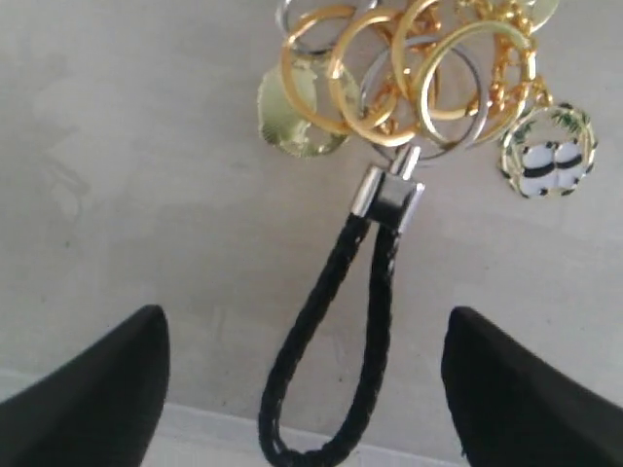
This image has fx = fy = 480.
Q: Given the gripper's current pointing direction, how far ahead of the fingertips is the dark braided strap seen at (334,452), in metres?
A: 0.014 m
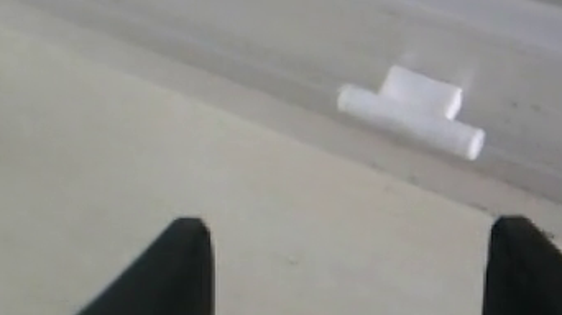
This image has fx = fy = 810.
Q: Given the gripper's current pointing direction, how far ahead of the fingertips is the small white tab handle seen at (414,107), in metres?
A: 0.043 m
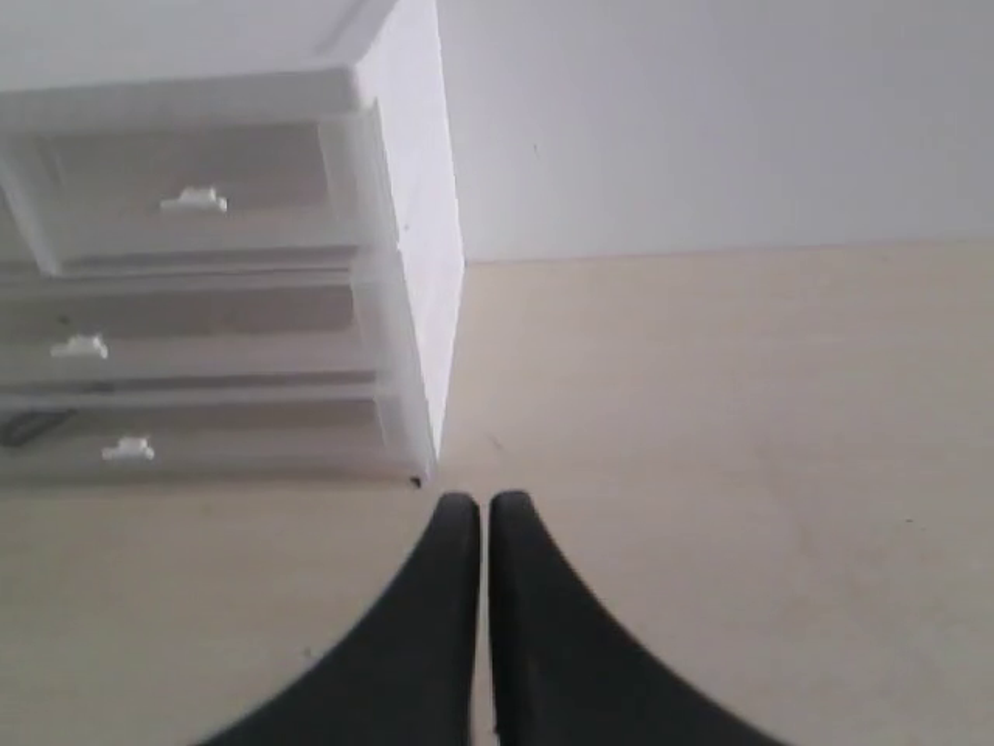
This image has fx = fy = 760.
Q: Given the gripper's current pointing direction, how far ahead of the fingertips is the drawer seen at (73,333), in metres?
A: 0.292 m
